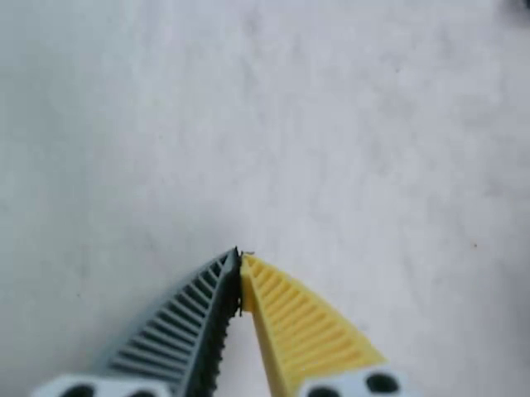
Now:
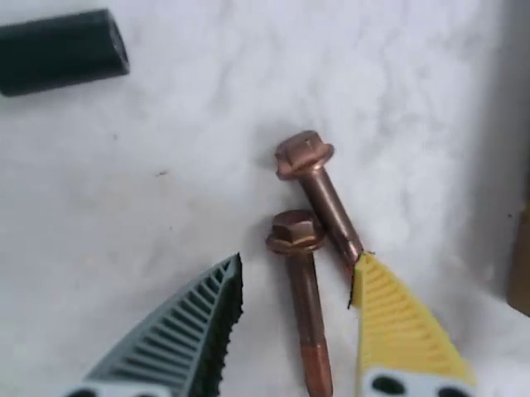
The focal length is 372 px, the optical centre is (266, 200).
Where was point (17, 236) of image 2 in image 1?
[500, 113]
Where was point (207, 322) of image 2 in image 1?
on the gripper
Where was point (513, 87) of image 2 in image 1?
out of view
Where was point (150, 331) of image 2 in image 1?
on the gripper
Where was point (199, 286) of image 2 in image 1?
on the gripper
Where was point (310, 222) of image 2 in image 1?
out of view
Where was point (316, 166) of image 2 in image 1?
out of view
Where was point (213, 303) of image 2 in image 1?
on the gripper
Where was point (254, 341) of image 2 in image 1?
out of view
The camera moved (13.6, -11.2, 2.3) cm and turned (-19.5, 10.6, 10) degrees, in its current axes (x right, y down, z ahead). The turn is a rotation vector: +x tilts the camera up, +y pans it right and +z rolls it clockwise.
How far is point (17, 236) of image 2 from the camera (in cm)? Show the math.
Same point in image 1: (500, 113)
Lens distortion: small
Corrected for the turn = (500, 113) rotated by (19.5, -10.6, -10) degrees = (412, -60)
Disparity in x = 412 - 17 = 395 px
Pixels from centre = 412 - 266 = 146 px
Depth = (focal length × move right - pixels from centre × move ahead) / disparity = (372 × 13.6 - 146 × 2.3) / 395 = (5059.2 - 335.8) / 395 = 4723.4 / 395 = 12.0 cm
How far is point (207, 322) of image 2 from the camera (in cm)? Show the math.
Same point in image 1: it moves with the camera, so can't triangulate
Depth ≈ 9.5 cm
